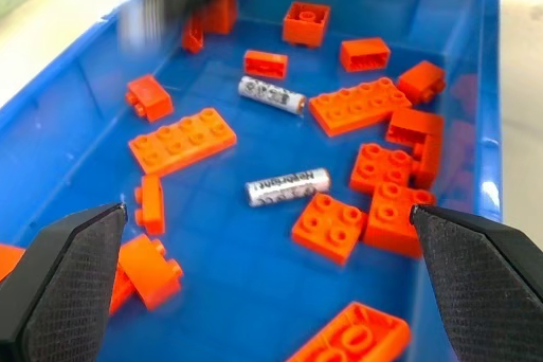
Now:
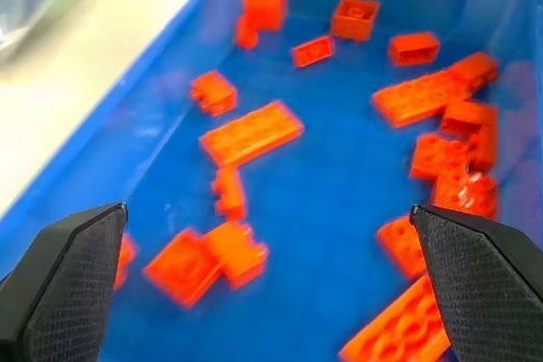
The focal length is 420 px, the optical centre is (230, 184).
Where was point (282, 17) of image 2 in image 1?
[231, 20]
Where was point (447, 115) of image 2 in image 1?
[392, 124]
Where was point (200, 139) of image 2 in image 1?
[130, 143]
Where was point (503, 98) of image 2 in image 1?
[451, 108]
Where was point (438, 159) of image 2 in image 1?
[378, 170]
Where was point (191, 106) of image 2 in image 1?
[126, 110]
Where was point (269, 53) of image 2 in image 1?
[215, 56]
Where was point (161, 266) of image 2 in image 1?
hidden
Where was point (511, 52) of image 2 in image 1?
[461, 59]
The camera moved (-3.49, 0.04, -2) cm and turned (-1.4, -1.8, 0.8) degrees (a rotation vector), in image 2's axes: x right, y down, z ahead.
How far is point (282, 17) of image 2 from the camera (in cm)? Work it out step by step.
Match in image 1: (231, 20)
Lens distortion: small
With the camera's turn undone = (231, 20) rotated by (1.4, 1.8, -0.8) degrees = (242, 8)
Parallax in x = 242 − 282 = -40 px
Pixels from centre = 242 − 230 = 12 px
Depth = (focal length × move right − pixels from centre × move ahead) / parallax = (420 × (-3.49) − 12 × (-2)) / (-40) = (-1465.8 − (-24)) / (-40) = -1441.8 / (-40) = 36.0 cm
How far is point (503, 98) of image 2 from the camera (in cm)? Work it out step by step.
Match in image 1: (451, 108)
Lens distortion: too large to triangulate
Depth ≈ 26.2 cm
